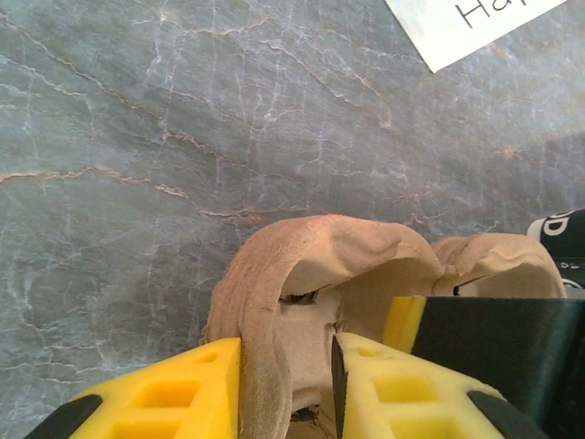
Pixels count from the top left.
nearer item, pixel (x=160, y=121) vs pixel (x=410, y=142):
pixel (x=160, y=121)
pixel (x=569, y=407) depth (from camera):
8.2 cm
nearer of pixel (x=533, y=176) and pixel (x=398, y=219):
pixel (x=398, y=219)
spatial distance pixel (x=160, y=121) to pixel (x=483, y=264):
16.9 cm
